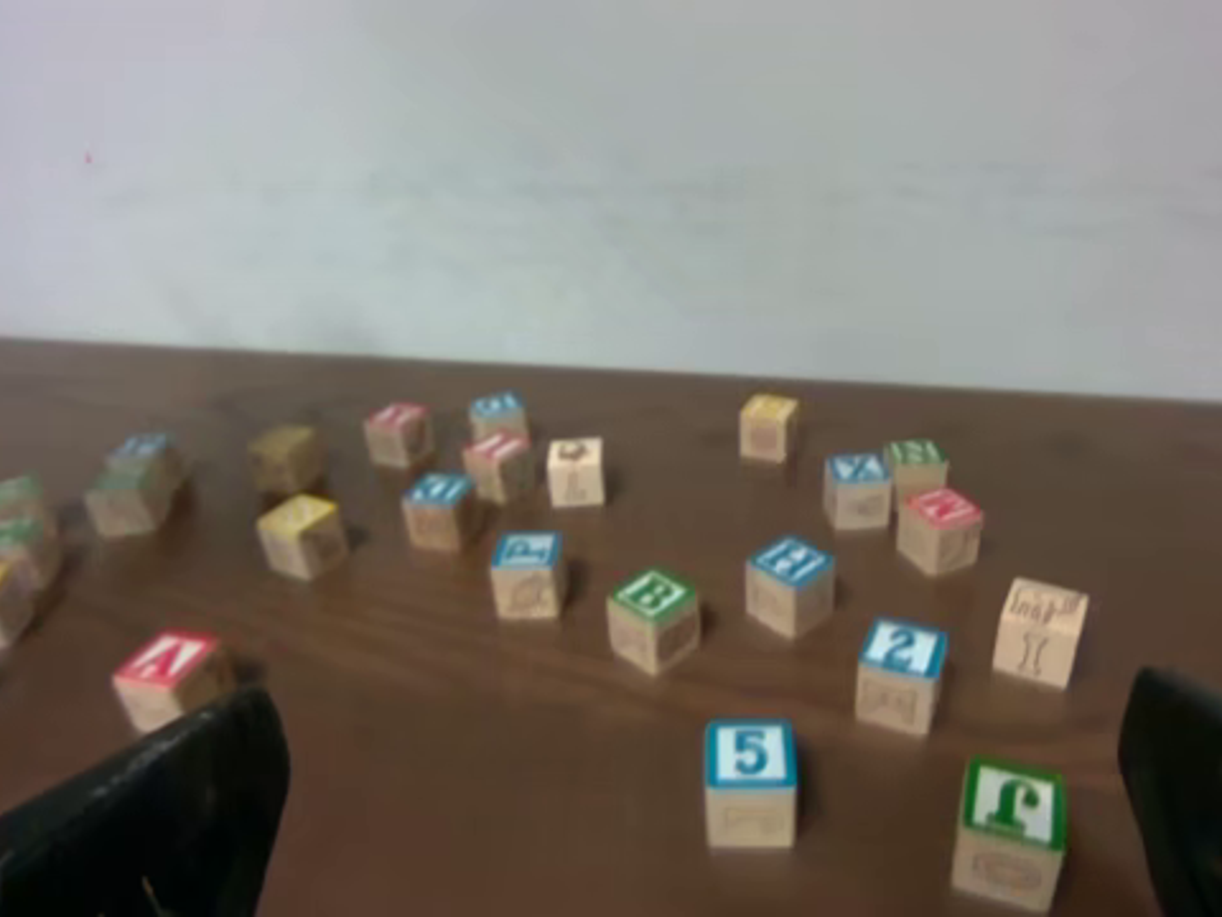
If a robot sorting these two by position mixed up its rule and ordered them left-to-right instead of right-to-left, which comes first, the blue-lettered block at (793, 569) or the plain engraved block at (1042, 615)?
The blue-lettered block.
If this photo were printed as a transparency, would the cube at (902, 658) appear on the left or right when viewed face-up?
Right.
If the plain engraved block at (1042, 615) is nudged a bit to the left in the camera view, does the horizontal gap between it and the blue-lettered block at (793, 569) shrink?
Yes.
